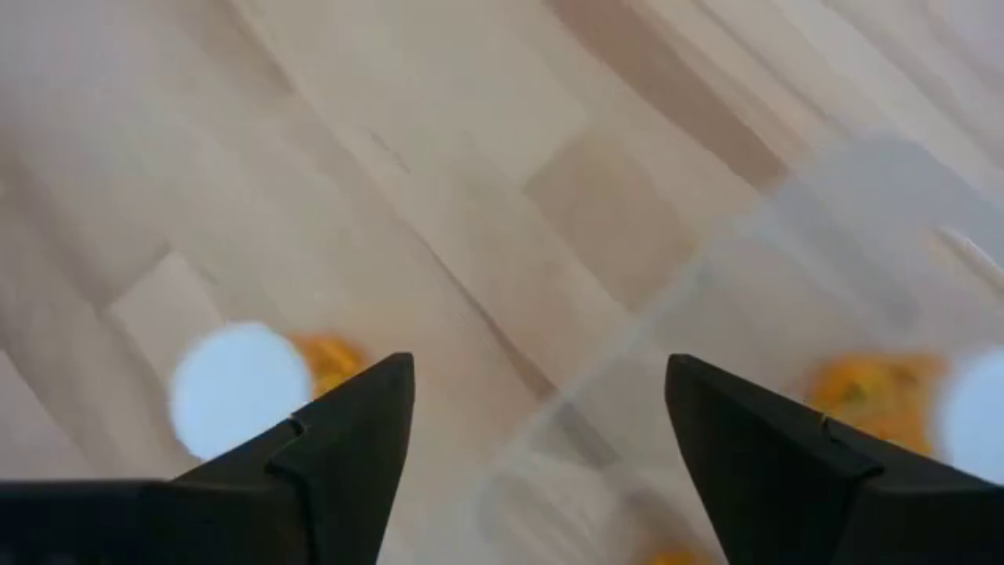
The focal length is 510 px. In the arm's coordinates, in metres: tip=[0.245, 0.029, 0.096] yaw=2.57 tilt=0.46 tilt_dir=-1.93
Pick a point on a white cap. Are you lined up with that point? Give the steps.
White cap: pixel (242, 374)
Spot straight below the gripper: (552, 352)
Offset right in the image ≈ -0.102 m
Offset up in the image ≈ -0.005 m
Image right, in the arm's axes = (cos(yaw), sin(yaw)) = (cos(2.57), sin(2.57)) = (-0.841, 0.541)
Image up, in the arm's axes = (-sin(yaw), cos(yaw)) = (-0.541, -0.841)
Move = offset right * image right + offset up * image up = -0.102 * (-0.841, 0.541) + (-0.005) * (-0.541, -0.841) = (0.088, -0.051) m
Goal = tip + move = (0.245, 0.029) + (0.088, -0.051) = (0.333, -0.022) m
Distance to move = sqrt(0.088^2 + (-0.051)^2) = 0.102 m
Lined up (within 0.02 m)? 0.102 >= 0.02, so no
